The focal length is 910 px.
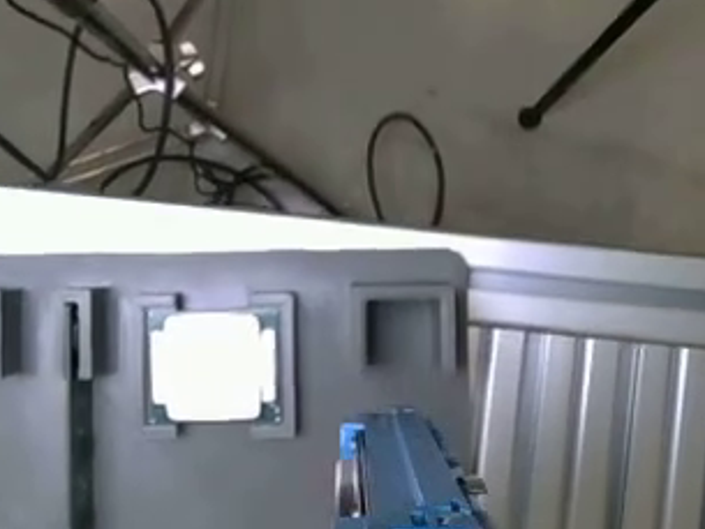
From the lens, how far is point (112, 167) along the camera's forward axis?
105.5 centimetres

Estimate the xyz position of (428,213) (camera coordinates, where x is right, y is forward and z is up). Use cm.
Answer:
(10.1, 121.4, 6.8)

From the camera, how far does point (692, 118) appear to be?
1223 mm

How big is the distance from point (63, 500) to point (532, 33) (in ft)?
3.35

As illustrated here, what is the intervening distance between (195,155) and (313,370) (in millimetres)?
823

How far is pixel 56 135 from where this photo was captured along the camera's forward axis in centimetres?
121.0

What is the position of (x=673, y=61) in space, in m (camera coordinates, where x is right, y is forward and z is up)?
(0.433, 1.224, 0.275)

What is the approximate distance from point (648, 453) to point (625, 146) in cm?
90.4

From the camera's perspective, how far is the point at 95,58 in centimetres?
119.9

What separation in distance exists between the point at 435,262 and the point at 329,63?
88.7 cm

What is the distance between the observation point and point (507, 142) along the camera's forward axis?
1218mm

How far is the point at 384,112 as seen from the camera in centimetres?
121.6

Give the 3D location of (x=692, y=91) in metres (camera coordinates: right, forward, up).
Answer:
(0.457, 1.224, 0.234)

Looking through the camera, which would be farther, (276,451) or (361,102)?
(361,102)

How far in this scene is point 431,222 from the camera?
3.982 feet

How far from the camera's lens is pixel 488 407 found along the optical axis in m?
0.38

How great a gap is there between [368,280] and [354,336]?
0.03 meters

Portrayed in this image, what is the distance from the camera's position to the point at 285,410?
36.5cm

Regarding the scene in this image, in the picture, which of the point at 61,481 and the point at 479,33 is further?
the point at 479,33

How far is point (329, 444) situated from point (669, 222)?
95.8cm

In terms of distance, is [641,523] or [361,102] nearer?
[641,523]
